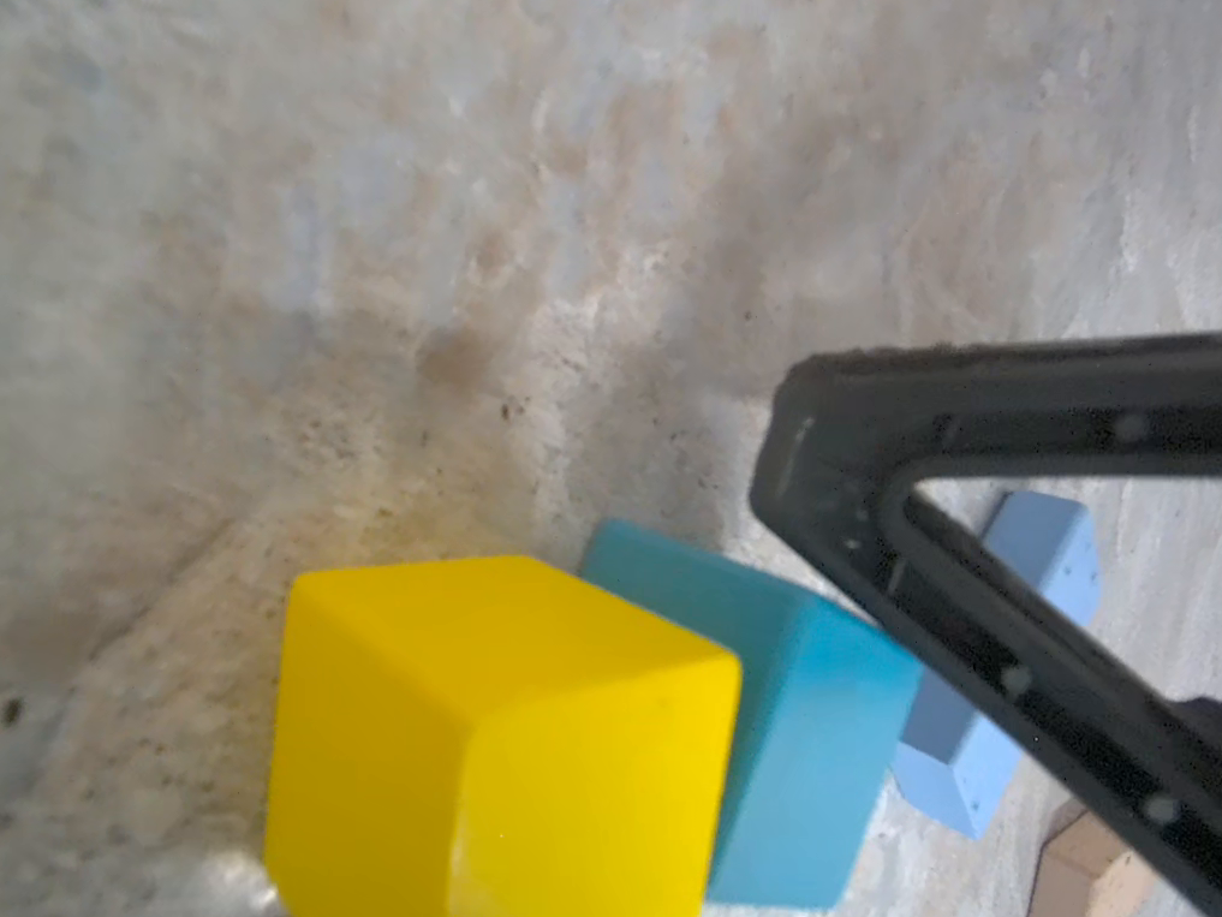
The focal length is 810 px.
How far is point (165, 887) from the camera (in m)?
0.07
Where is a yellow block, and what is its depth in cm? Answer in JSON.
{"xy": [504, 722], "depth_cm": 5.6}
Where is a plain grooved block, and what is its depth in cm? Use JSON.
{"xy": [1096, 882], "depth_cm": 22.2}
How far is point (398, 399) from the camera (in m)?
0.08
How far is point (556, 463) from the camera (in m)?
0.09
